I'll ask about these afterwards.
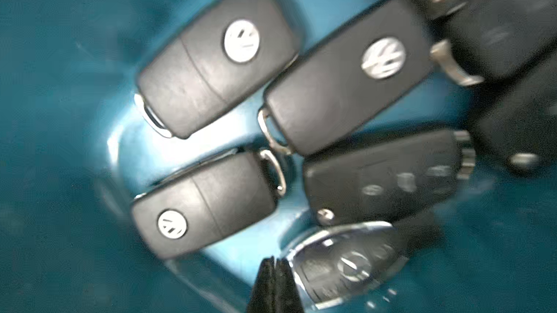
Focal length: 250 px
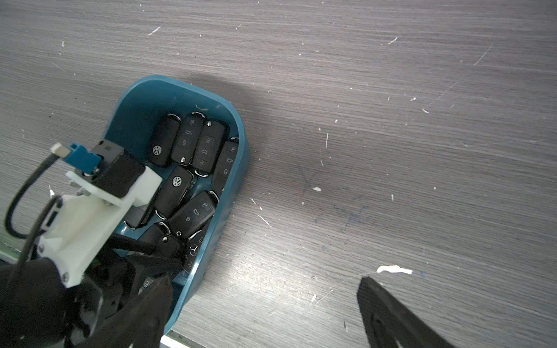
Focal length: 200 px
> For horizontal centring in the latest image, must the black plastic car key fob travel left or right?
right
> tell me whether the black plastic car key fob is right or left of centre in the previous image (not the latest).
right
